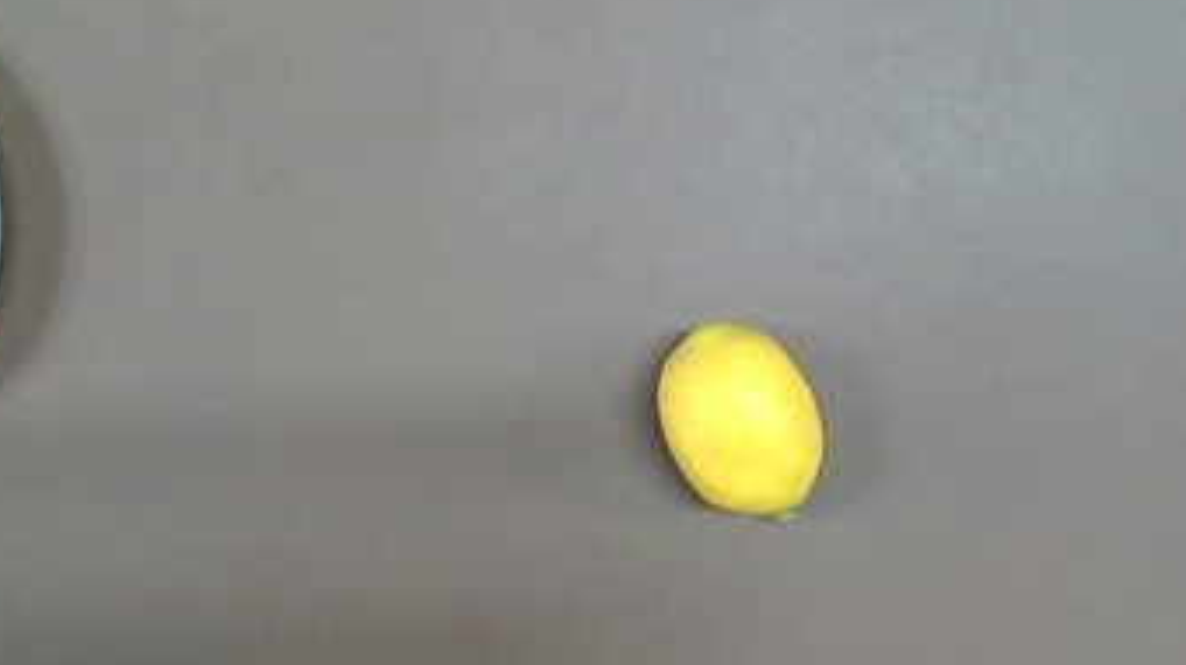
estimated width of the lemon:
6.4 centimetres
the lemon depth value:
54.2 centimetres
